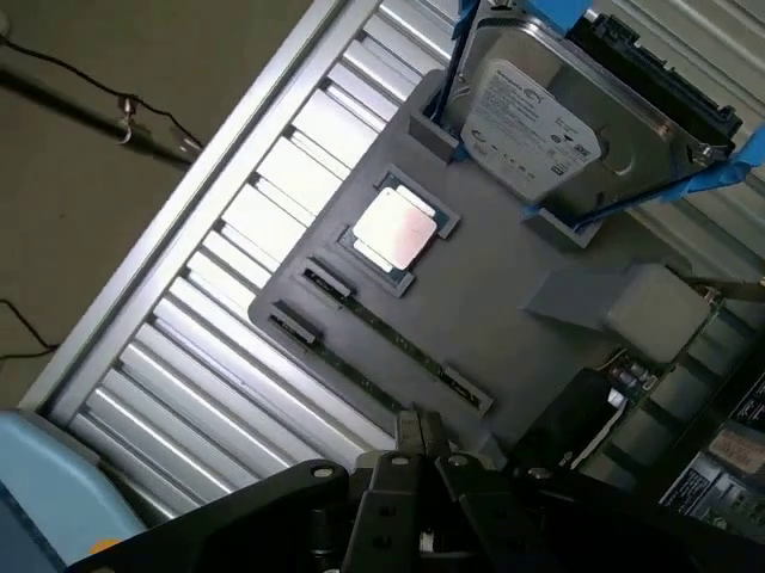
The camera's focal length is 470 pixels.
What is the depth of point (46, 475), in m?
0.289
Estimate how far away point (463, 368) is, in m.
0.308
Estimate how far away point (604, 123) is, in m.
0.176
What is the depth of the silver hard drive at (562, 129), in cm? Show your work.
Real span ≈ 9.7 cm
Opposite edges: (461, 62), (651, 189)
Apparent span = √((651 − 461)² + (189 − 62)²) = 229 px
Depth = focal length × real span / apparent span = 470 × 9.7 / 229 = 19.9 cm
